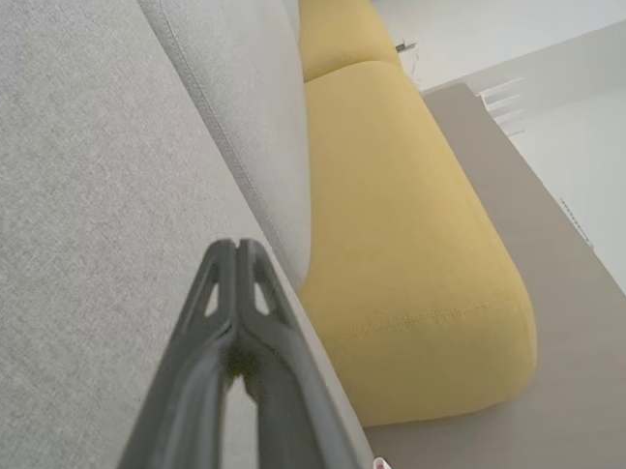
closer one (the spot at pixel (217, 183), the spot at pixel (82, 465)) - The spot at pixel (82, 465)
3D distance between the spot at pixel (11, 37) and the spot at pixel (485, 318) - 75.8 centimeters
range the spot at pixel (614, 175) to the spot at pixel (294, 107) - 121.6 centimeters
